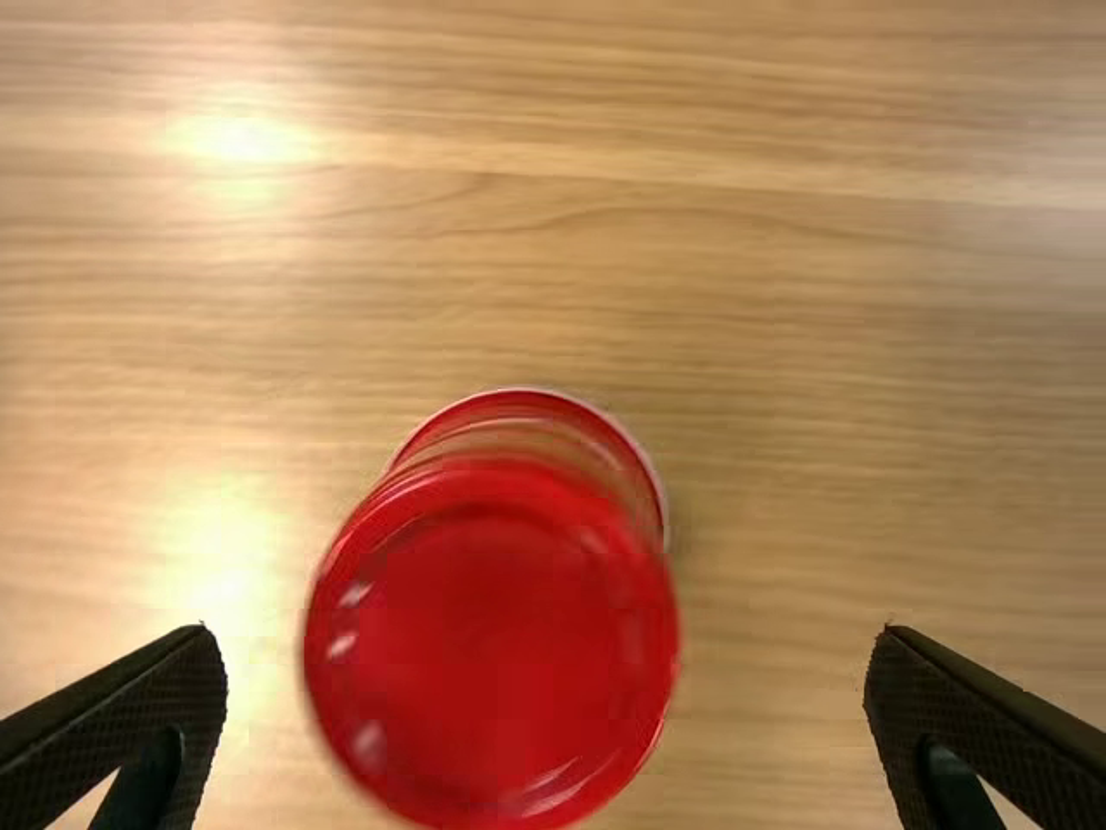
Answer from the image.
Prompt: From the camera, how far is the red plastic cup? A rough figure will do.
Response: 0.11 m.

